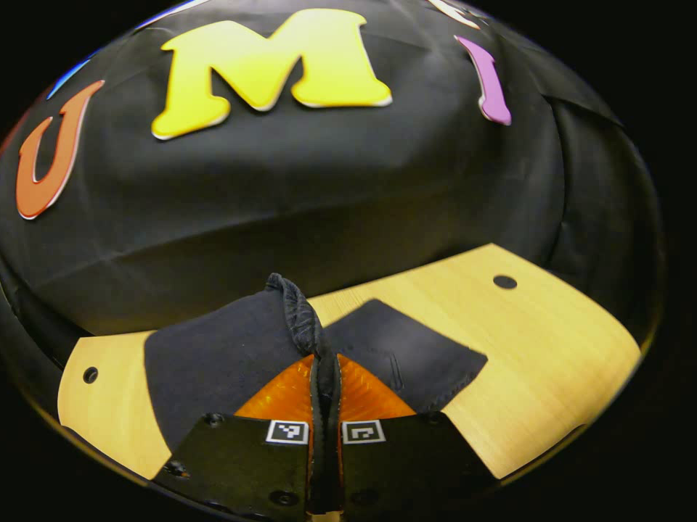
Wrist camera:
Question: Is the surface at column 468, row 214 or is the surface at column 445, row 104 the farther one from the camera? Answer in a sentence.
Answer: Comparing the surface at column 468, row 214 with the surface at column 445, row 104, the object at greater depth is the surface at column 468, row 214.

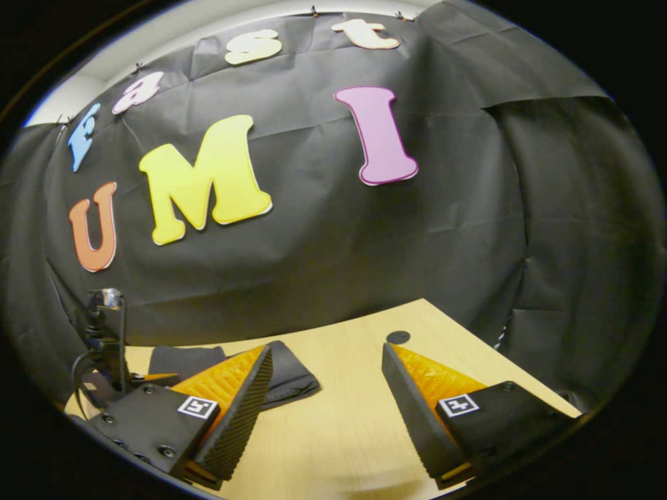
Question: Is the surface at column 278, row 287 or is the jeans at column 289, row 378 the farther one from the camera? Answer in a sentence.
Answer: Comparing the surface at column 278, row 287 with the jeans at column 289, row 378, the object at greater depth is the surface at column 278, row 287.

